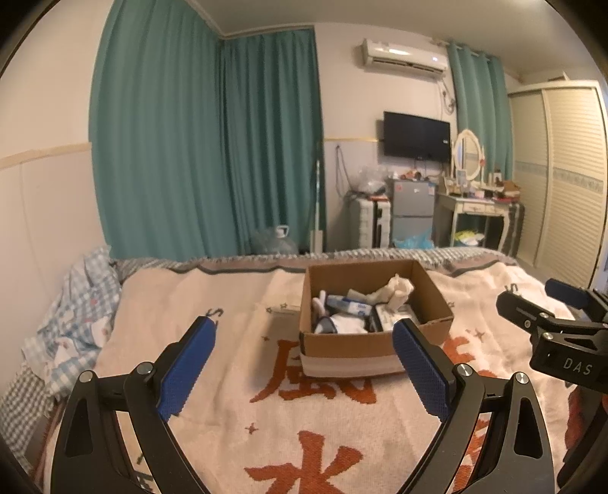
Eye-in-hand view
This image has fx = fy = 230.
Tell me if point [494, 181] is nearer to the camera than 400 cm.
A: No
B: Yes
B: Yes
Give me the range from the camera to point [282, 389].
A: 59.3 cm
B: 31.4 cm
B: 31.4 cm
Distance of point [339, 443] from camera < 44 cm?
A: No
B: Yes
B: Yes
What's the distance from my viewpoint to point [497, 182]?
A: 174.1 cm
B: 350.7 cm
A: 174.1 cm
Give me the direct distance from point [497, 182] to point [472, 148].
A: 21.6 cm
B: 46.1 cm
B: 46.1 cm
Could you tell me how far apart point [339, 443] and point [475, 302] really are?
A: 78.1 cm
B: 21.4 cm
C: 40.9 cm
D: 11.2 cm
C: 40.9 cm
